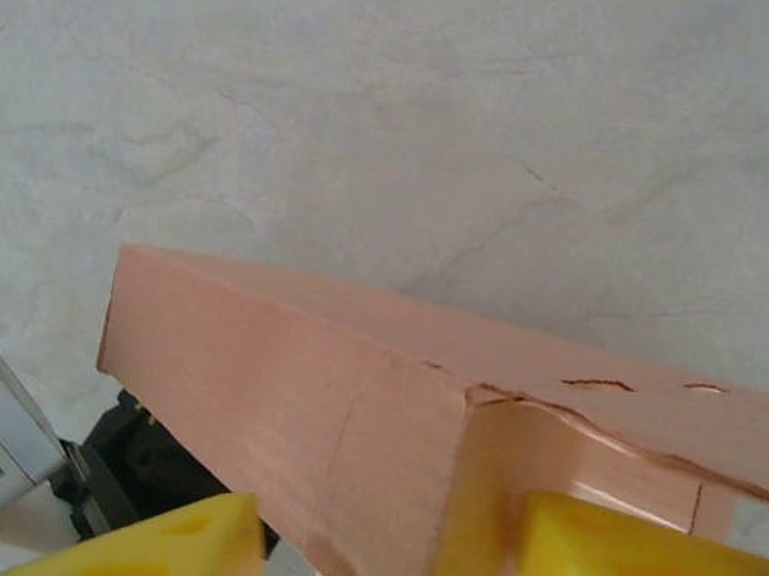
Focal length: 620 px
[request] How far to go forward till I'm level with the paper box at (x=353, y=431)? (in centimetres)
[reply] 0.8
